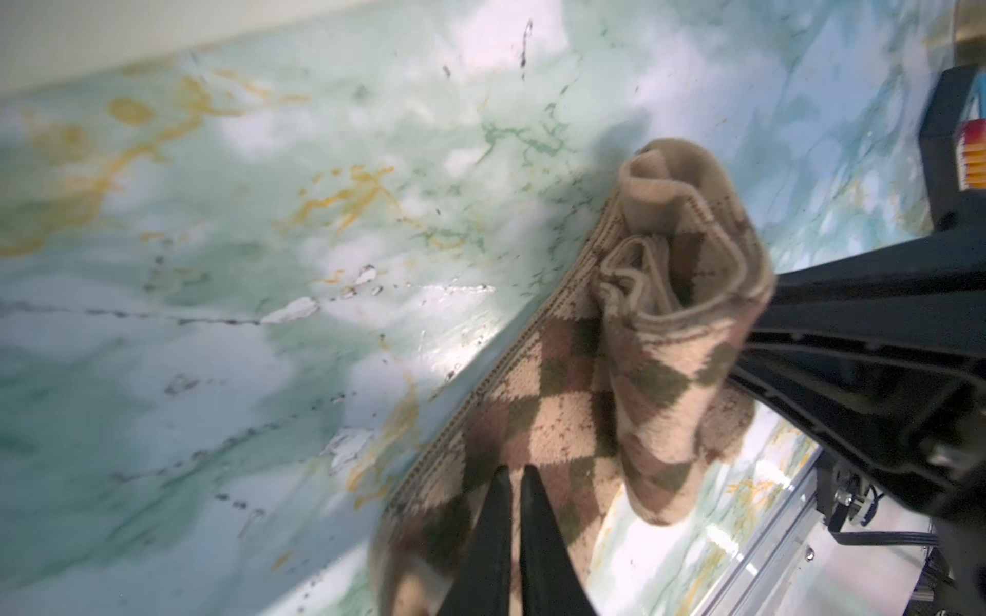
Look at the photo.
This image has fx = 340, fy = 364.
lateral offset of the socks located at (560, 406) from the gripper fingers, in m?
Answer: right: 0.017 m
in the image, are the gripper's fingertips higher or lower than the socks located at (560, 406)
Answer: lower
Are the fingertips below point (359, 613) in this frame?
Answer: no
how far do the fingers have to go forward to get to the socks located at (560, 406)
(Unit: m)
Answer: 0.026 m
